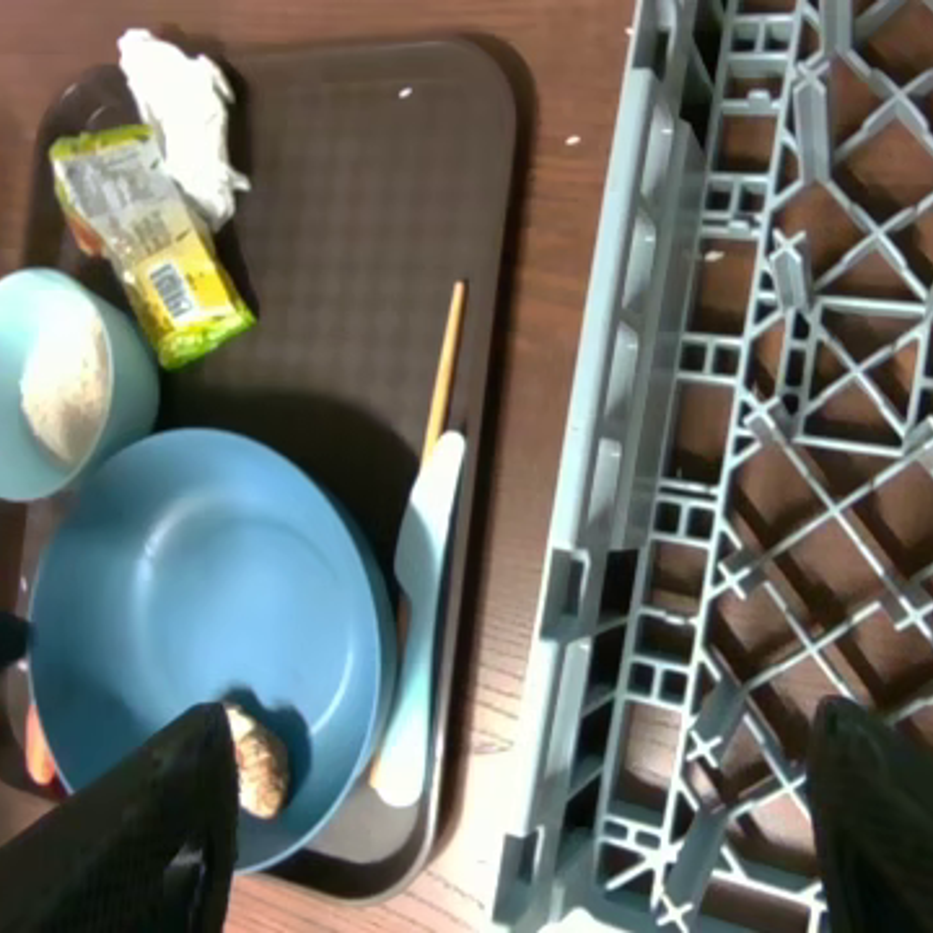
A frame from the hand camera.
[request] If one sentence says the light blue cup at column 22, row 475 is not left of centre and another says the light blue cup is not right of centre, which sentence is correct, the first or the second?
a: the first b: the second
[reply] b
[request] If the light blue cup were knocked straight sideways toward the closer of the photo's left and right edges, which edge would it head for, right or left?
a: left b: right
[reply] a
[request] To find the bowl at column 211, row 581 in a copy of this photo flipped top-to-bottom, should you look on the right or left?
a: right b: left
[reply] b
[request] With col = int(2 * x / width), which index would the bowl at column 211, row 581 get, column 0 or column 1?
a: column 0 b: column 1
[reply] a
